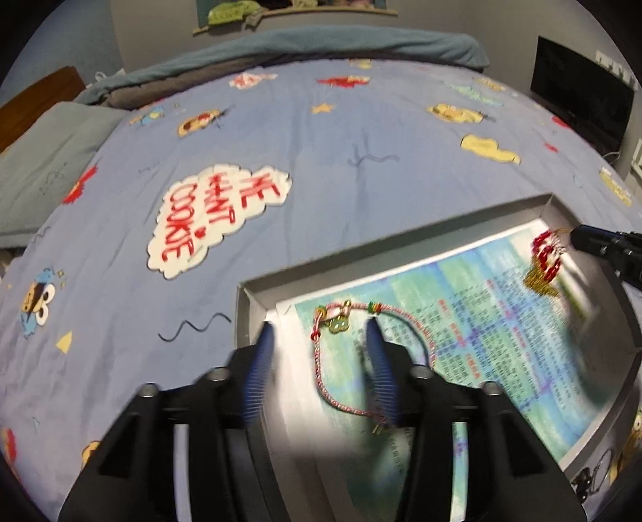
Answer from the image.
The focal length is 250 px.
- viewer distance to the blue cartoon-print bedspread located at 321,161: 10.1 inches.
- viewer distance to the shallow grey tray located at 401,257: 6.3 inches.
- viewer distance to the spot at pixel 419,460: 1.7 inches.
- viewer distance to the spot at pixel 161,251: 7.7 inches.
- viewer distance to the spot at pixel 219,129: 13.7 inches.
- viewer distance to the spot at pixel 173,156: 12.2 inches.
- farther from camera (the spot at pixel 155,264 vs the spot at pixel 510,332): The spot at pixel 155,264.
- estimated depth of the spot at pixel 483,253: 6.5 inches.
